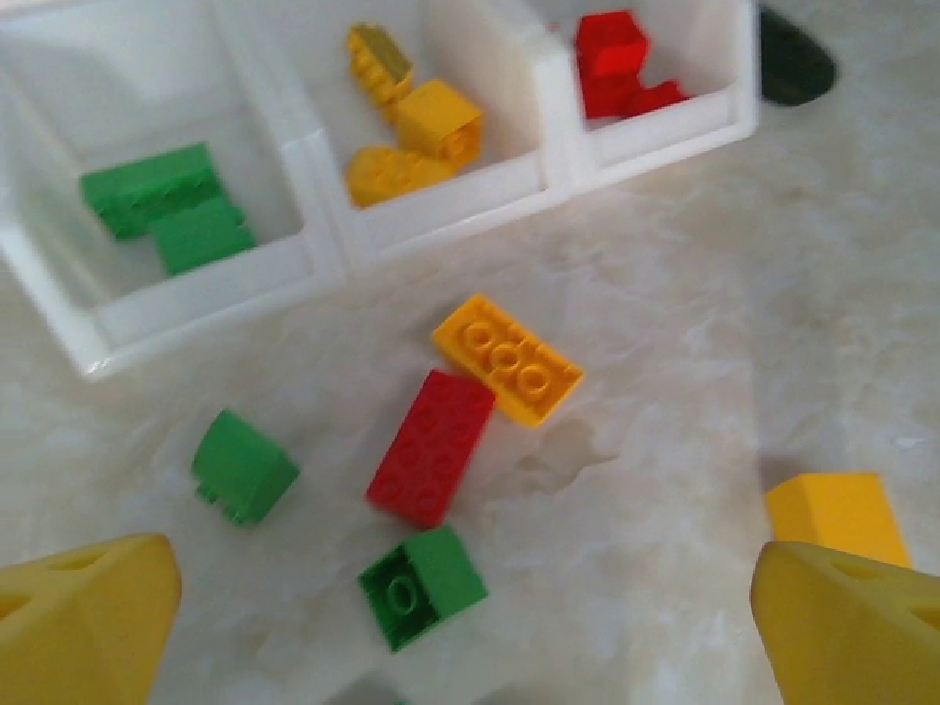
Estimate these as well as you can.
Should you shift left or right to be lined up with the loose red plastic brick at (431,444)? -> Left
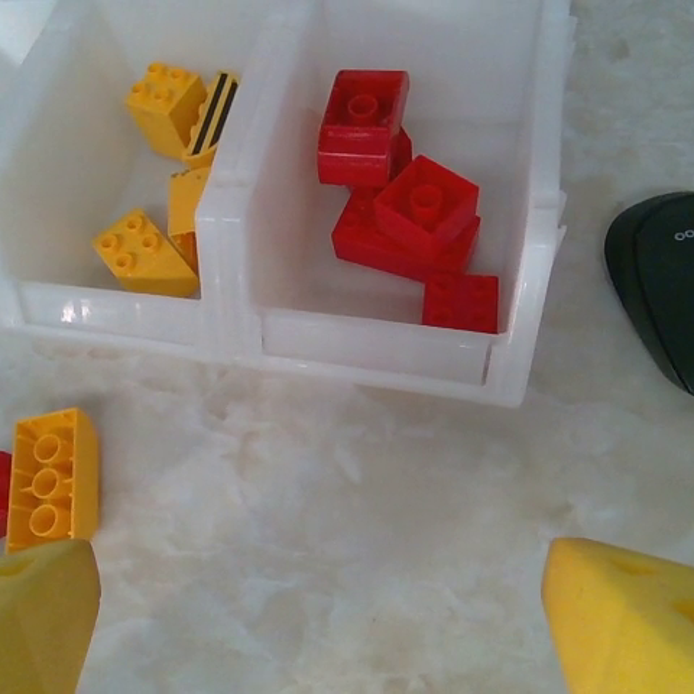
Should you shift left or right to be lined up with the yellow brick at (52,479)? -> Left
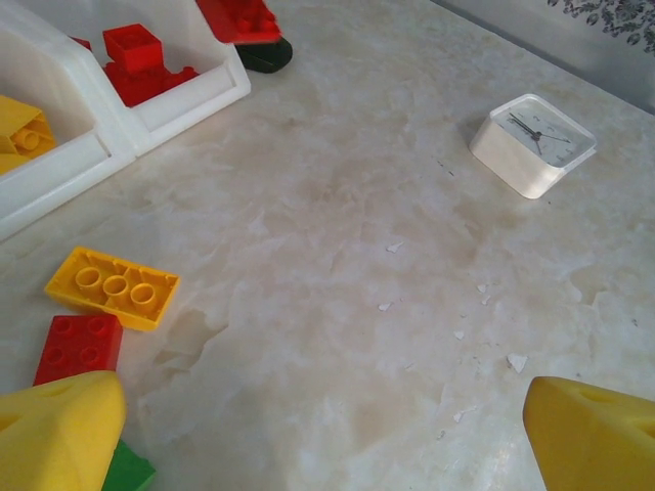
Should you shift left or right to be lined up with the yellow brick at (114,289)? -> Left
